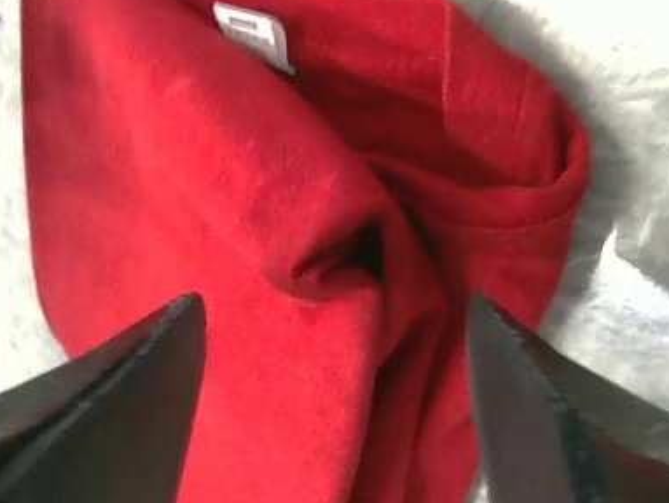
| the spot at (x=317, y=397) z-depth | 0.19 metres |
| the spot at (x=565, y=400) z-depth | 0.09 metres |
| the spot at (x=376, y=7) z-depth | 0.18 metres |
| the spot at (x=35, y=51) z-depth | 0.29 metres |
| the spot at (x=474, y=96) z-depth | 0.15 metres |
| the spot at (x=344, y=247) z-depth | 0.16 metres |
